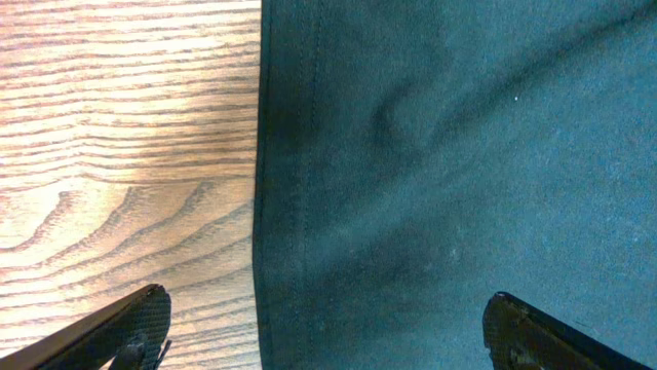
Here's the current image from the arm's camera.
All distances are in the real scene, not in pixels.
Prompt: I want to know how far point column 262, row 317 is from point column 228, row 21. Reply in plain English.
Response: I'd say 0.128 metres.

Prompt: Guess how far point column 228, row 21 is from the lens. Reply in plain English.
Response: 0.125 metres.

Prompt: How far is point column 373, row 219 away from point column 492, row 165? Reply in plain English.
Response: I get 0.054 metres.

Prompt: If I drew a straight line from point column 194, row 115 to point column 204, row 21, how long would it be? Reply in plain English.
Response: My estimate is 0.036 metres.

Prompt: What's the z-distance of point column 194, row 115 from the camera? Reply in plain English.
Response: 0.134 metres.

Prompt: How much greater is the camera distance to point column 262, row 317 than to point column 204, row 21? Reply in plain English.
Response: Estimated 0.030 metres.

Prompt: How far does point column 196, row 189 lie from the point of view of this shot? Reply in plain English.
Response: I'd say 0.142 metres.

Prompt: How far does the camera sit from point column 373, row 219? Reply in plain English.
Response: Its depth is about 0.143 metres.

